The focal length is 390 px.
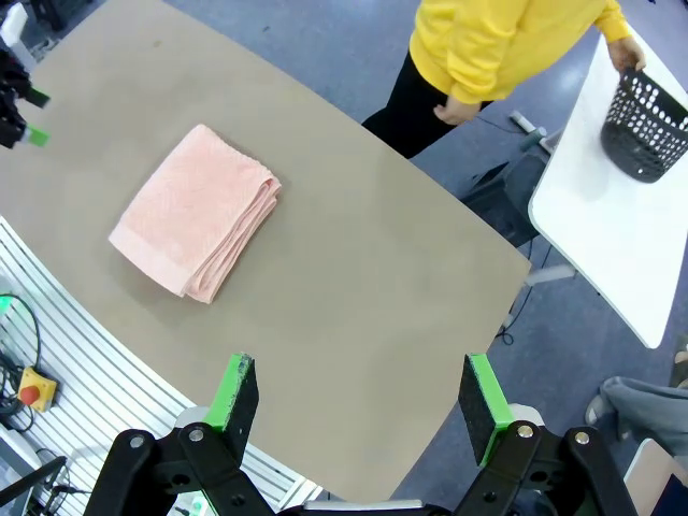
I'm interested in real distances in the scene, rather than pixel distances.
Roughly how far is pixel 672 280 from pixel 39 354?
1695 mm

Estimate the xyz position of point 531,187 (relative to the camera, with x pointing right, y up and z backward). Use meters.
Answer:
(0.684, 0.287, -1.301)

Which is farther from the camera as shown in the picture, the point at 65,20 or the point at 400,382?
the point at 65,20

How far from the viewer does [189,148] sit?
601mm

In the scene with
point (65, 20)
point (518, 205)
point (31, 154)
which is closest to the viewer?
point (31, 154)

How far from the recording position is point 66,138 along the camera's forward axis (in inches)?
24.62

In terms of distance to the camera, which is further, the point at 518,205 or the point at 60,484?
the point at 518,205

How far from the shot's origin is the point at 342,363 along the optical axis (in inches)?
26.09

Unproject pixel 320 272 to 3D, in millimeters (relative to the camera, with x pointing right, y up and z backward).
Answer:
(-43, -12, -679)

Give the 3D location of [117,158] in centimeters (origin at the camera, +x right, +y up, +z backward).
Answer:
(-43.8, 20.6, -64.1)

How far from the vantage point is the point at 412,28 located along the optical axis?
5.989 ft

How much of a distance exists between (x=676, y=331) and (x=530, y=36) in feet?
8.381

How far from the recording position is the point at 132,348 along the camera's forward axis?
1.972 ft

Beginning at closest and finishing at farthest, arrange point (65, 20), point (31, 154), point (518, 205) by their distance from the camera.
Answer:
point (31, 154) → point (518, 205) → point (65, 20)

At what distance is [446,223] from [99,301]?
669 millimetres

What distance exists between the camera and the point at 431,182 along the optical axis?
2.442 feet

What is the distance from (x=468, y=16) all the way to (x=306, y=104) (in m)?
0.353

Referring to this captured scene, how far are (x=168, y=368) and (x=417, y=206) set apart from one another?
1.782 ft

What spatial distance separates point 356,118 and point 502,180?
2.405ft

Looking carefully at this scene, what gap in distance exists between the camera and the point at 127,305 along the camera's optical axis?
0.610m

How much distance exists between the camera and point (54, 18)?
4.565ft

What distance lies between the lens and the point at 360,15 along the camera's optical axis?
5.844ft
